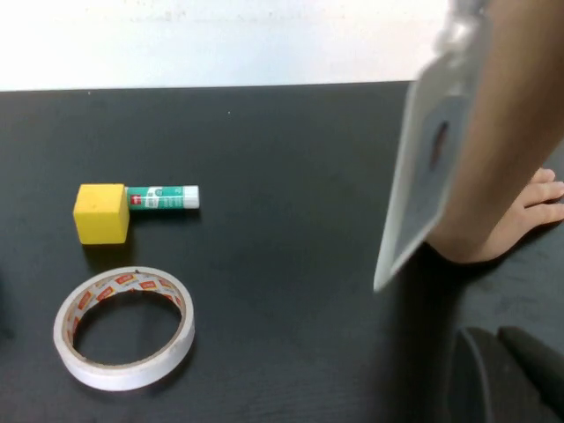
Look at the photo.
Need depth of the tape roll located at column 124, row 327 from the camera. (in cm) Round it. Somewhere near 39 cm.
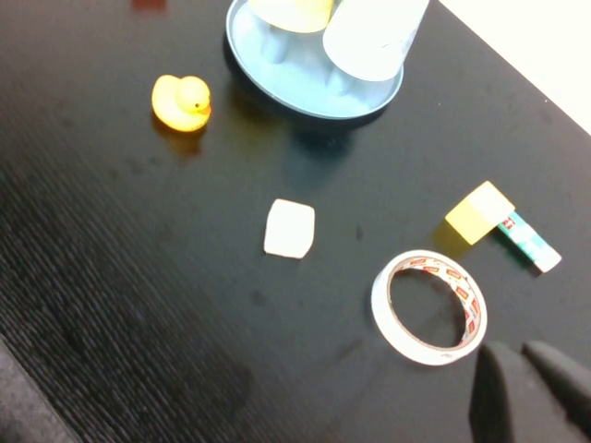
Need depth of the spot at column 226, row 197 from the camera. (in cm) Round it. Somewhere near 48 cm.
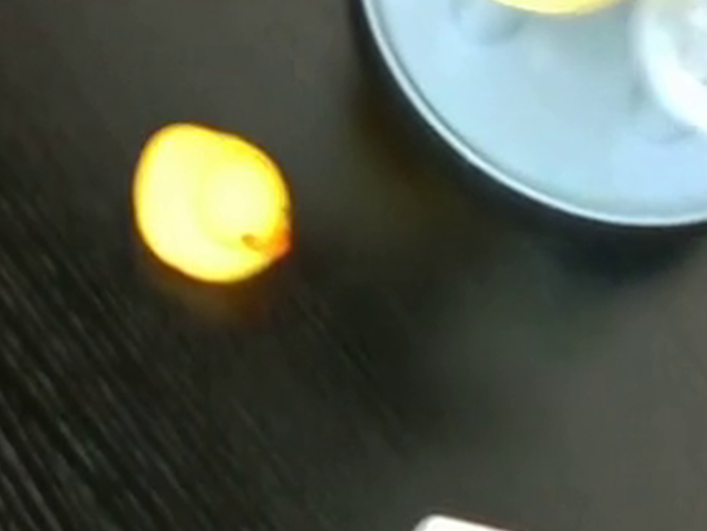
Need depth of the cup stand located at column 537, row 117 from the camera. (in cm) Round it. Somewhere near 56 cm.
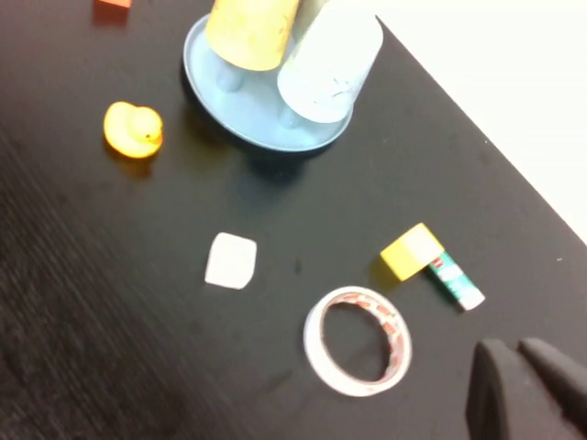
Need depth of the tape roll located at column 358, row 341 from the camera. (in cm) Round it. Somewhere near 50 cm.
